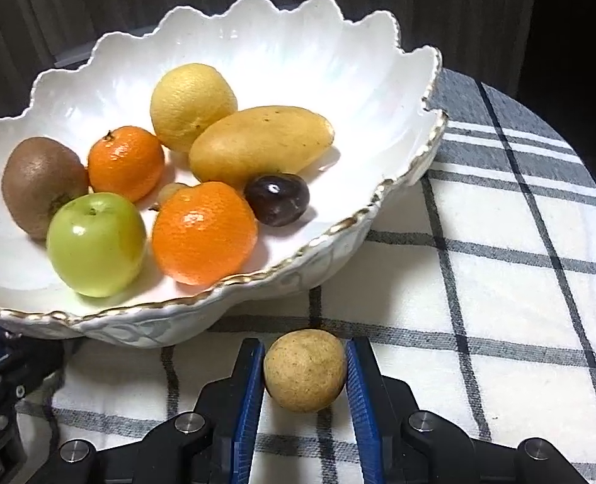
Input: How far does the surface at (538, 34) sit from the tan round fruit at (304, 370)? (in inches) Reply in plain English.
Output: I get 28.5 inches.
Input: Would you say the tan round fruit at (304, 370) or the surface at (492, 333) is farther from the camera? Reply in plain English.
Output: I think the surface at (492, 333).
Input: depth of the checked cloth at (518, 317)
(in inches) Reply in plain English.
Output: The checked cloth at (518, 317) sits about 5.9 inches away.
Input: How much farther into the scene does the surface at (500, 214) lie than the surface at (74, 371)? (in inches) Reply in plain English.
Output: 1.3 inches more distance.
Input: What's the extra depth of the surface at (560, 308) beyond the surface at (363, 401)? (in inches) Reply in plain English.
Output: Roughly 2.6 inches.
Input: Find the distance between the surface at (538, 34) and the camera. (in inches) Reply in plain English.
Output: Roughly 20.5 inches from the viewpoint.
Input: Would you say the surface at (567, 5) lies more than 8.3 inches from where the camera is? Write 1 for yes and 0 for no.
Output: 1
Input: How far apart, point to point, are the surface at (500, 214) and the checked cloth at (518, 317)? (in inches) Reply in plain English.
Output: Looks like 2.5 inches.
